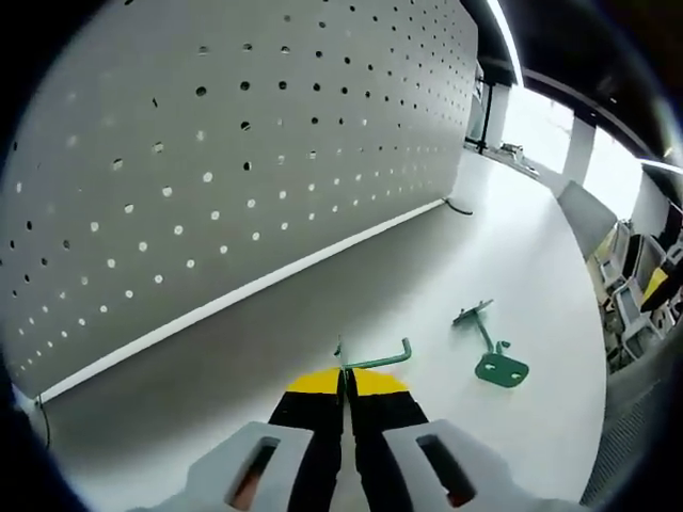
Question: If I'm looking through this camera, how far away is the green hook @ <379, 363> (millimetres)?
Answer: 136 mm

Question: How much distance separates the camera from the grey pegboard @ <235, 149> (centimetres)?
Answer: 11.0 cm

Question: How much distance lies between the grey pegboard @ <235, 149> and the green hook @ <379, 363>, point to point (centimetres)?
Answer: 16.0 cm

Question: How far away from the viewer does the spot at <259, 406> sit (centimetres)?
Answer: 10.7 cm

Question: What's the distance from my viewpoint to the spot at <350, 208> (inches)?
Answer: 8.3 in

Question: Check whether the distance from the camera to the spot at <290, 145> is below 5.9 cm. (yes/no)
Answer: no

